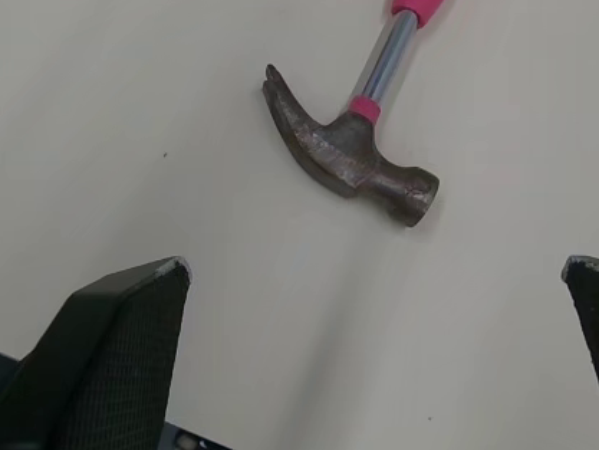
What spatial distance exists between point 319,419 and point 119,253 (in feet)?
0.277

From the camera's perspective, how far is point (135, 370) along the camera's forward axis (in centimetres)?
7.7

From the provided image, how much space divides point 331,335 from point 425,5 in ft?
0.423

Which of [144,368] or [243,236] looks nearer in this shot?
[144,368]

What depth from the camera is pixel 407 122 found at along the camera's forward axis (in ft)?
0.687

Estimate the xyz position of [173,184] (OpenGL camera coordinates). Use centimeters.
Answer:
(-4.3, 1.3, -19.4)

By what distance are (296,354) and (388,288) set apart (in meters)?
0.039

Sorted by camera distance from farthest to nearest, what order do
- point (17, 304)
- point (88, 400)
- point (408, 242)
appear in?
point (408, 242)
point (17, 304)
point (88, 400)

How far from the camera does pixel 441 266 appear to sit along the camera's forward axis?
0.653ft

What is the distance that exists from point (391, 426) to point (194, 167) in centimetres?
11.0

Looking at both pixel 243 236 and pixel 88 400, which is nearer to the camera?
pixel 88 400

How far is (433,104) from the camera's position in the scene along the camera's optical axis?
21.2 cm

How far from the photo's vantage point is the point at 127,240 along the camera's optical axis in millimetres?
188

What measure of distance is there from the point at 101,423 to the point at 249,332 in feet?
0.395

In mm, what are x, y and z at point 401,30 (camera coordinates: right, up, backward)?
(39, 73, -209)

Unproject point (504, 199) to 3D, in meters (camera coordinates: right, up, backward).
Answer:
(0.078, 0.010, -0.207)

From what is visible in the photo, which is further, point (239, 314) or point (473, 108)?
point (473, 108)

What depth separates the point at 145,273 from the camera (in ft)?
0.301

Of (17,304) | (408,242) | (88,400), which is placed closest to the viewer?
(88,400)

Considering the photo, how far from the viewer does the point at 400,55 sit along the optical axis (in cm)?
20.8

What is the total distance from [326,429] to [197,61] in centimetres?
13.5

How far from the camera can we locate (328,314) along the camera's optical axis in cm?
19.2

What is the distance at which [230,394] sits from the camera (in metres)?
0.182
